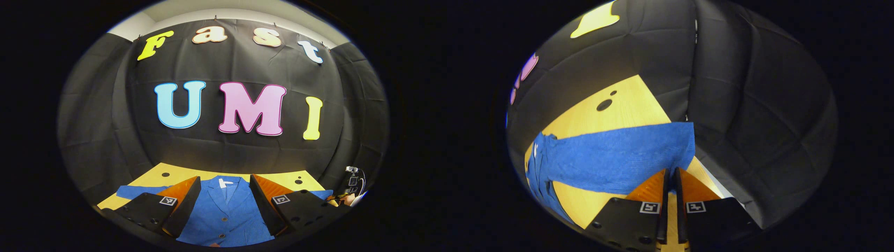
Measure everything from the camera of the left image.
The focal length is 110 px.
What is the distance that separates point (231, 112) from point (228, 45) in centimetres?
48.5

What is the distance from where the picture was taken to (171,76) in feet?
1.889

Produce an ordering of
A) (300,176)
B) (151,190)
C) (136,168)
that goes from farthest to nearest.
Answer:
(136,168) → (300,176) → (151,190)

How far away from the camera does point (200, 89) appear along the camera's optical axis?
58.6 cm

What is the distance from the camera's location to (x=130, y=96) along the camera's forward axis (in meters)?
0.624

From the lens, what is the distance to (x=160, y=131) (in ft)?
2.227

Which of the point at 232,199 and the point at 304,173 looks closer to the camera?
the point at 232,199

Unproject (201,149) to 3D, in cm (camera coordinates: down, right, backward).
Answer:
(13.8, -13.9, -68.2)

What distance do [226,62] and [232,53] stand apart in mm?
87

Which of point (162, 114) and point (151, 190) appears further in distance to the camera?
point (162, 114)

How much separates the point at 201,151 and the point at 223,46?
764 millimetres

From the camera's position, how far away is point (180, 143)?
2.248 ft

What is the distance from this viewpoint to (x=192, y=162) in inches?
28.75

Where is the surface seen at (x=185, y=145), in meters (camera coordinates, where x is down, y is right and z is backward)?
(0.114, -0.247, -0.686)

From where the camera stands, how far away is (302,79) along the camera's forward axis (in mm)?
493

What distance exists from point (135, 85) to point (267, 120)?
98.3cm

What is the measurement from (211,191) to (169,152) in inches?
17.16

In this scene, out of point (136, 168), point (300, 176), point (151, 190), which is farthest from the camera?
point (136, 168)

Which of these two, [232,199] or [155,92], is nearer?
[232,199]

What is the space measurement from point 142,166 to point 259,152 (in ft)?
3.272

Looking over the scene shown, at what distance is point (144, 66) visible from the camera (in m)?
0.557

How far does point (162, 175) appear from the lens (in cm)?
60.6

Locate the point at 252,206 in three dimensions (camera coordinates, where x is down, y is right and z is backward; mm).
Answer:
(373, 125, -366)
